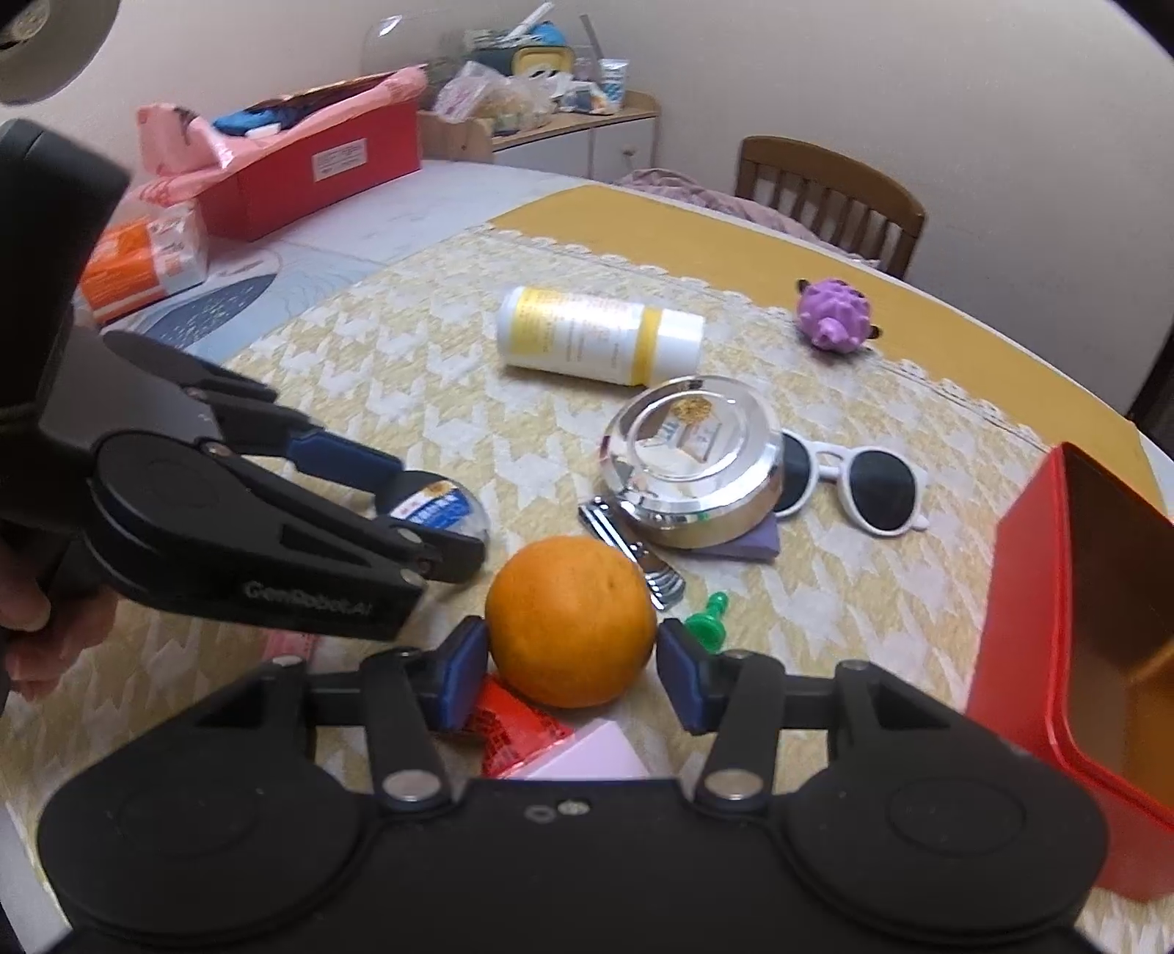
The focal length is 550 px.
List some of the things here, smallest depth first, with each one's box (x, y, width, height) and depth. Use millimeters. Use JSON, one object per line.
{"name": "red snack wrapper", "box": [464, 675, 110, 104], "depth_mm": 148}
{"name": "green push pin", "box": [685, 591, 44, 62], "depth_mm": 185}
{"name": "round silver tin", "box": [599, 376, 184, 172], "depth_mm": 209}
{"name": "white sunglasses", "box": [773, 429, 155, 108], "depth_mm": 231}
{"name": "white yellow bottle", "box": [497, 287, 207, 99], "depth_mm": 266}
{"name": "purple spiky toy", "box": [795, 279, 85, 75], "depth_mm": 308}
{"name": "red box", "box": [198, 101, 223, 140], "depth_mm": 554}
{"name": "wooden chair", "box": [735, 136, 190, 142], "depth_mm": 864}

